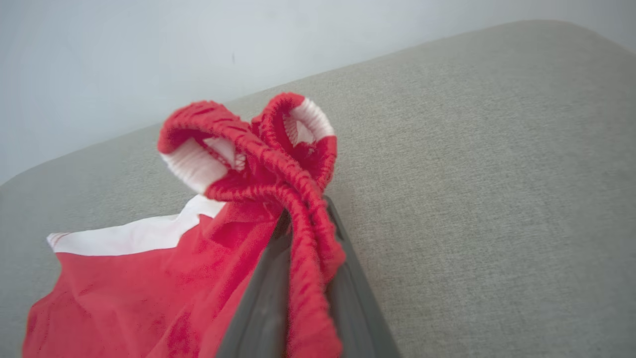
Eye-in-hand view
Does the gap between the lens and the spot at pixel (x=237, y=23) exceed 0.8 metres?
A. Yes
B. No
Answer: B
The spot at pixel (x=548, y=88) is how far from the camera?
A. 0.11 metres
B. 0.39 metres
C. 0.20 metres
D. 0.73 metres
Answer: C
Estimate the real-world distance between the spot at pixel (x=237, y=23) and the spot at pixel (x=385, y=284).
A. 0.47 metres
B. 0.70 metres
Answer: A
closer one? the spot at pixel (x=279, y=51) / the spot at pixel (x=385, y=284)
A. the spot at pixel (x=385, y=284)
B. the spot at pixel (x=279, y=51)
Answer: A
